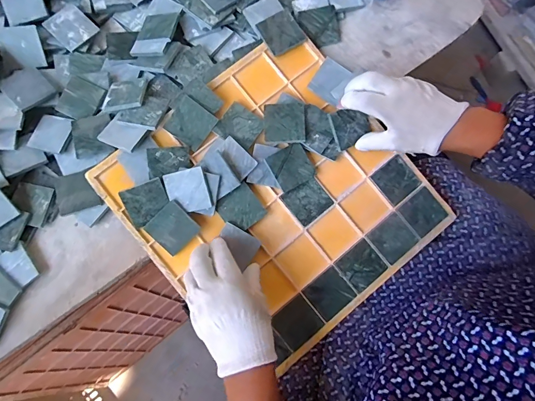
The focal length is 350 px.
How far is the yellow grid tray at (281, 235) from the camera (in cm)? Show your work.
Edge pixels: (210, 81), (379, 287)
Actual span ~ 32.6 cm
Apparent span = sqrt((379 - 210)**2 + (287 - 81)**2) = 266 px
Depth = focal length * actual span / apparent span = 350 * 32.6 / 266 = 42.9 cm
